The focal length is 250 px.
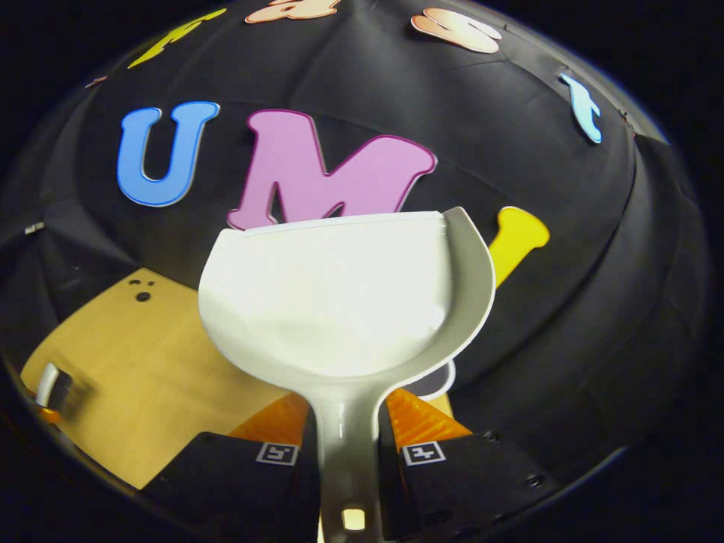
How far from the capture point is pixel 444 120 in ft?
1.135

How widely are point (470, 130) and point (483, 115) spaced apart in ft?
0.164

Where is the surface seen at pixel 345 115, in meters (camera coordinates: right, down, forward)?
(-0.026, -0.327, 0.359)

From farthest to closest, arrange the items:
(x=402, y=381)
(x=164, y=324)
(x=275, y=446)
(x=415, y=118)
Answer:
(x=164, y=324) → (x=415, y=118) → (x=402, y=381) → (x=275, y=446)

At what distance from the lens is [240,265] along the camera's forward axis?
0.179m

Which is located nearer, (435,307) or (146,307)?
(435,307)

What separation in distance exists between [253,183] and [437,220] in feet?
1.335

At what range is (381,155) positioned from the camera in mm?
399

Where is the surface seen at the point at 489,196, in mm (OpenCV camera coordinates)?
(270, -179, 435)

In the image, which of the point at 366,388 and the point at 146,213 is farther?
the point at 146,213

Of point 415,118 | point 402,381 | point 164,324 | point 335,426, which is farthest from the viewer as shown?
point 164,324

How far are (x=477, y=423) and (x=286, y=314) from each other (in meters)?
0.831

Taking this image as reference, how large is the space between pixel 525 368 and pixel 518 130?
735 millimetres

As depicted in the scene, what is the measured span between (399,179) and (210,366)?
0.589m

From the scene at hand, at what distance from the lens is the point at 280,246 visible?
0.185 m

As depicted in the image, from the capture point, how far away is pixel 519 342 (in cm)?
62.2

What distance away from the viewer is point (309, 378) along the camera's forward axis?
0.129 metres

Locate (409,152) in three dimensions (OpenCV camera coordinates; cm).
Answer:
(9.1, -25.1, 39.5)

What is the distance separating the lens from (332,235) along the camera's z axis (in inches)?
7.29

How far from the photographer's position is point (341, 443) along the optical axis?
0.271 ft

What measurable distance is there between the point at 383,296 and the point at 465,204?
1.291 feet

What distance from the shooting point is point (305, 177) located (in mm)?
428

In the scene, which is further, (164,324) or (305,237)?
(164,324)
